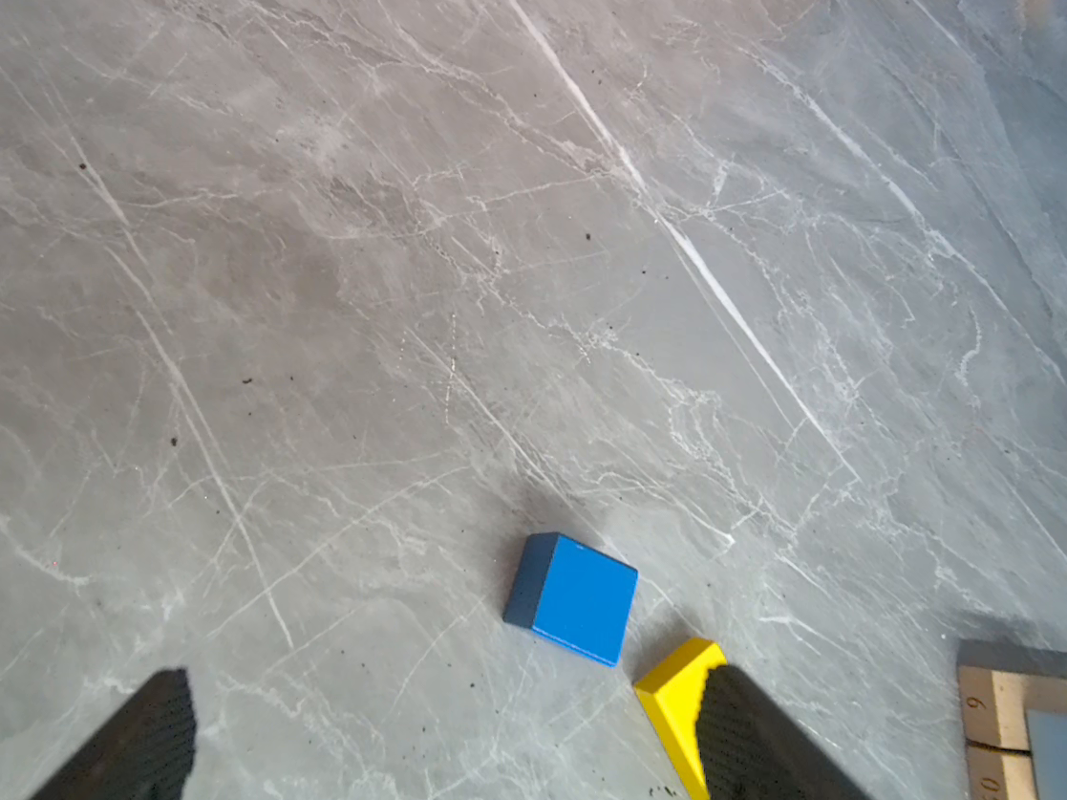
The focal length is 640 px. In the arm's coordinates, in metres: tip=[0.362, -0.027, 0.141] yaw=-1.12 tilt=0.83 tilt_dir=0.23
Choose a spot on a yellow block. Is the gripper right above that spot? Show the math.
Yellow block: pixel (670, 691)
Going straight down, the gripper lands at: (352, 639)
Offset right in the image ≈ 0.105 m
Offset up in the image ≈ -0.017 m
Image right, in the arm's axes = (cos(yaw), sin(yaw)) = (cos(-1.12), sin(-1.12)) = (0.436, -0.900)
Image up, in the arm's axes = (-sin(yaw), cos(yaw)) = (0.900, 0.436)
Move = offset right × image right + offset up × image up = 0.105 × (0.436, -0.900) + (-0.017) × (0.900, 0.436) = (0.030, -0.102) m
Target = tip + move = (0.362, -0.027) + (0.030, -0.102) = (0.392, -0.129) m
Distance to move = √(0.030² + (-0.102)²) = 0.106 m
Lined up (within 0.02 m)? 0.106 ≥ 0.02, so no
